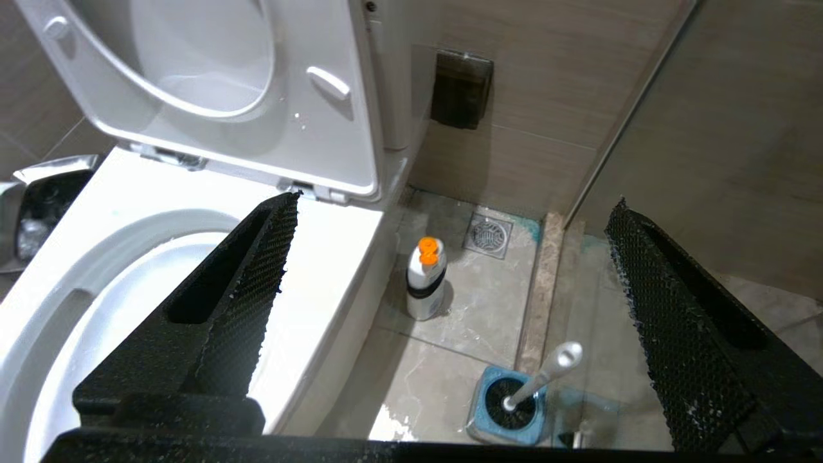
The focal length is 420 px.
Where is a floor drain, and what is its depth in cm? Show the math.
Position in the image: (487, 235)
Endpoints: (467, 230), (507, 241)
Span in the image = √((507 − 467)² + (241 − 230)²) = 41 px
Physical span ≈ 9.5 cm
Distance = focal length × physical span / span in the image = 420 × 9.5 / 41 = 97.3 cm
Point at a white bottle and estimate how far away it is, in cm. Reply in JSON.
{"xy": [427, 261], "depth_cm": 64.4}
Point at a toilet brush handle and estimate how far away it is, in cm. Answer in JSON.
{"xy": [564, 359], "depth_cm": 42.3}
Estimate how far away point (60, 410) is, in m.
0.49
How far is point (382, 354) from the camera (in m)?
0.84
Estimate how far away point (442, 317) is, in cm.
87.8
